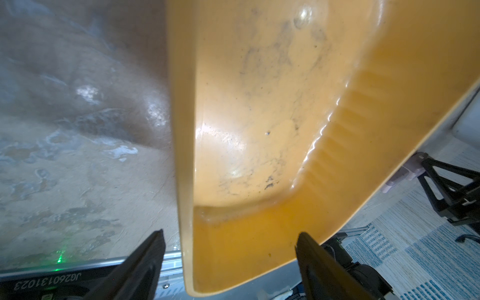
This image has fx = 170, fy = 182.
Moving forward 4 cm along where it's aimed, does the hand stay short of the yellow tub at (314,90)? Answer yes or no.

yes

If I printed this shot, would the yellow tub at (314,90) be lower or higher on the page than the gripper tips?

higher

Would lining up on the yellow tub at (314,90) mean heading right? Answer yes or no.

yes

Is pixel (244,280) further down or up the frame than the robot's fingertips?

down

